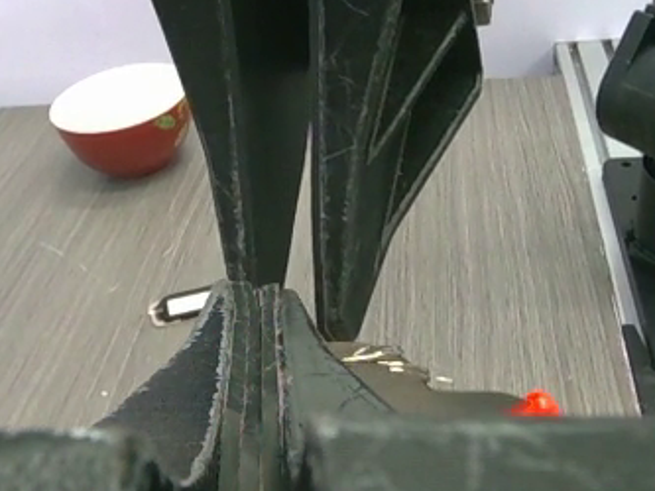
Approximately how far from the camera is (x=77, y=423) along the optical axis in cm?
42.9

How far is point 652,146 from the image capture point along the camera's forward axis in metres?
0.40

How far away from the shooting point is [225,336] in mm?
113

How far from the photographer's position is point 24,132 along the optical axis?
2.379 feet

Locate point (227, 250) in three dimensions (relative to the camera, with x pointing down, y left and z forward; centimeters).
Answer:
(0.1, 2.2, 16.8)

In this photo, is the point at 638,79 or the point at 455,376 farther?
the point at 455,376

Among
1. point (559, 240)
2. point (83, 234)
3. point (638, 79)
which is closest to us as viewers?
point (638, 79)

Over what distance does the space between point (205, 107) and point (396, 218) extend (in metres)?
0.05

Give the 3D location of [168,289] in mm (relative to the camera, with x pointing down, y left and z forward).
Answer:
(29, 107, 512)

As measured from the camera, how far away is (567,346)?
1.426ft

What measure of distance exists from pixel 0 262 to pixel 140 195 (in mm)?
118

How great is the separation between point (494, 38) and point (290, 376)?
2.223 ft

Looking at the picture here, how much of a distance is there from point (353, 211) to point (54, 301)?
40.8 cm

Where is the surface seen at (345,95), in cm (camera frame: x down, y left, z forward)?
(-3.0, -0.3, 15.1)

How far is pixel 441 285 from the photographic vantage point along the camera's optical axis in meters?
0.48

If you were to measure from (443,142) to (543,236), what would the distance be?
338 mm

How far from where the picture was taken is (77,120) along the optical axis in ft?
2.05

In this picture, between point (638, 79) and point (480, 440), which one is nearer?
point (480, 440)

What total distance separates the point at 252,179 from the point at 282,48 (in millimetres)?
31

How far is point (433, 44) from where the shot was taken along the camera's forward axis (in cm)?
17.8

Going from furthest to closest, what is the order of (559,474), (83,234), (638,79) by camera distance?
1. (83,234)
2. (638,79)
3. (559,474)

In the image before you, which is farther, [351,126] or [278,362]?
[351,126]

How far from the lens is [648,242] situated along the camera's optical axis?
1.501 feet
